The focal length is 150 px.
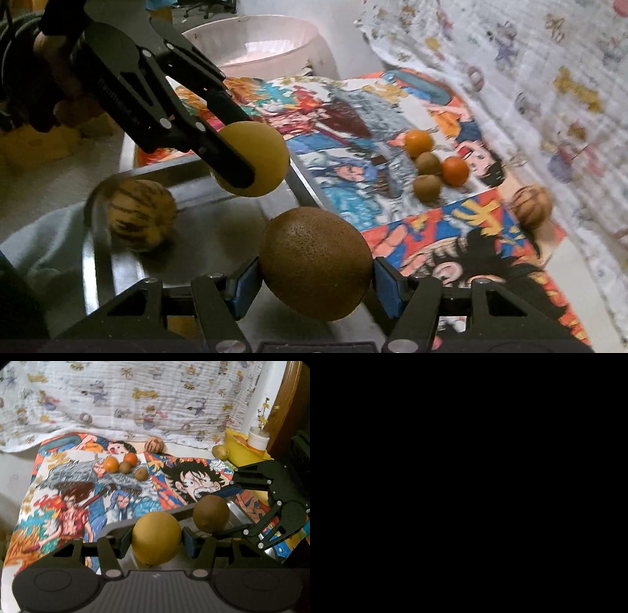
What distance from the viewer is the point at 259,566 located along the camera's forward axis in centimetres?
5.2

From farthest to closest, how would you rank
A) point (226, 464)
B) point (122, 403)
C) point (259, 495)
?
point (226, 464), point (259, 495), point (122, 403)

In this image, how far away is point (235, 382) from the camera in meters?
0.366

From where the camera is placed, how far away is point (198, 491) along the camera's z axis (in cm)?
33.0

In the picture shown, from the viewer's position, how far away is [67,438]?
0.333 meters

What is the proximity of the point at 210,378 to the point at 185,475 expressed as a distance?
330 mm

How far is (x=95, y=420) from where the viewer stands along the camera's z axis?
0.356m

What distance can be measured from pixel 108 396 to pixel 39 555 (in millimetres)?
376

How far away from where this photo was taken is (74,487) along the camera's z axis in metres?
0.243

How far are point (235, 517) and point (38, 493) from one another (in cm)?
39.8

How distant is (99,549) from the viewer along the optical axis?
83mm

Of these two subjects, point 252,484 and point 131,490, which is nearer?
point 252,484

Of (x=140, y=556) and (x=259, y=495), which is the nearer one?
(x=140, y=556)

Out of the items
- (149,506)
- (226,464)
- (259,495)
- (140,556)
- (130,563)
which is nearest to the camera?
(140,556)

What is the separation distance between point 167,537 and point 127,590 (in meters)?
0.096

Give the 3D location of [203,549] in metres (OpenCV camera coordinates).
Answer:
(0.031, 0.039, 0.083)

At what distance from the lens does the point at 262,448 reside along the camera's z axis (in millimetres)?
408

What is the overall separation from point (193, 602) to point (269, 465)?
0.786 ft

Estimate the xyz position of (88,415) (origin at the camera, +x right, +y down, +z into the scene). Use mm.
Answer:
(-180, -197, 340)

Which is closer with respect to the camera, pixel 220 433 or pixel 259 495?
pixel 259 495

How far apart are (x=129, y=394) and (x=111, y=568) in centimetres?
39.5

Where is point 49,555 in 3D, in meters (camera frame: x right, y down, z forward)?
(-0.060, 0.038, 0.061)

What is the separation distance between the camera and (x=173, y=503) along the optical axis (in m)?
0.282
